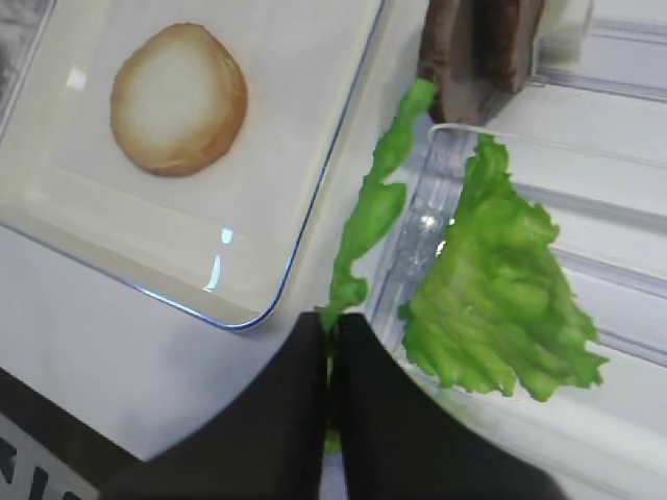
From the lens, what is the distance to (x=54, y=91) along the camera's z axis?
14.93 inches

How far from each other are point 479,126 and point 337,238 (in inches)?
3.69

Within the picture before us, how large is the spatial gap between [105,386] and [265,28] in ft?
0.804

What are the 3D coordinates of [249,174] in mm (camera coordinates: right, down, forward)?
(-52, -36, 306)

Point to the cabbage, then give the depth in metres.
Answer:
(500, 293), 0.172 metres

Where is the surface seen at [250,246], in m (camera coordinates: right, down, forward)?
(-0.050, 0.007, 0.297)

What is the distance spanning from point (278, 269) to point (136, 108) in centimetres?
14.3

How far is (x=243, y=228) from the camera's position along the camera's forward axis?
30.1 cm

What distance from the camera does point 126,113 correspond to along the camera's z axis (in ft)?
1.080

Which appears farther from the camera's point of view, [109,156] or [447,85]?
[109,156]

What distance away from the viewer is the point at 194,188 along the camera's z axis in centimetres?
32.0

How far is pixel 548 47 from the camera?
23.2 centimetres

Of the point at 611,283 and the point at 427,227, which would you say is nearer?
the point at 611,283

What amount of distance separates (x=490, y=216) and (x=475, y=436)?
10.7 cm

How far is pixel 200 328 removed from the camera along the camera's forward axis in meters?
0.301

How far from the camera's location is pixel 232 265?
30.0cm

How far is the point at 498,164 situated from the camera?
16.3cm
